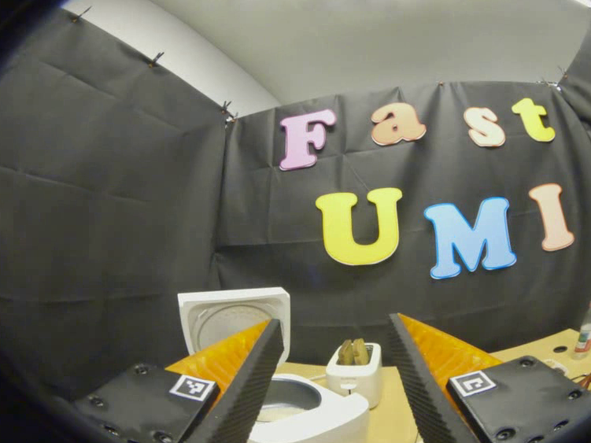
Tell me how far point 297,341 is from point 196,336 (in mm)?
619

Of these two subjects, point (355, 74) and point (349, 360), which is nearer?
point (349, 360)

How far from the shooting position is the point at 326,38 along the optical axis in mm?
1902

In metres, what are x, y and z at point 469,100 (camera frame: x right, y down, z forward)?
(0.844, -0.682, 0.881)

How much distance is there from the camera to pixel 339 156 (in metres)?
1.074

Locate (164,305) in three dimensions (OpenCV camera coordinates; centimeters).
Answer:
(-54.5, 39.2, 88.0)

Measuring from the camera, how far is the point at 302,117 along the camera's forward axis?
1.209 m

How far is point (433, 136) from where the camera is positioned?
0.922 meters

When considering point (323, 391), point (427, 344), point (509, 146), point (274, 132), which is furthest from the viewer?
point (274, 132)

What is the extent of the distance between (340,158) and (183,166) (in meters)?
0.742

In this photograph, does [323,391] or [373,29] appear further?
[373,29]

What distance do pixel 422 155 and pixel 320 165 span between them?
0.458 meters

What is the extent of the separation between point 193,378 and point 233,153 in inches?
54.72

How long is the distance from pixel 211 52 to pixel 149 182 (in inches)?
79.68

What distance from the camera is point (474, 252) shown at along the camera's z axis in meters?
0.755

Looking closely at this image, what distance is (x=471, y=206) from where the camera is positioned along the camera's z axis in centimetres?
79.7

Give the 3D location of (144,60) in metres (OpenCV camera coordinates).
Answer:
(-0.771, -0.841, 0.795)

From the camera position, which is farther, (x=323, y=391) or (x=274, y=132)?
(x=274, y=132)

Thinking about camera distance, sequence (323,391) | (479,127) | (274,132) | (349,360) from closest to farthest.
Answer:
(323,391), (349,360), (479,127), (274,132)

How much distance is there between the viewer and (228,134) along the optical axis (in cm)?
140.0

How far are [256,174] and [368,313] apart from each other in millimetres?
888

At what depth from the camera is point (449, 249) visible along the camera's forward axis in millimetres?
803

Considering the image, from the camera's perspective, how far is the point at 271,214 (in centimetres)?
112.2
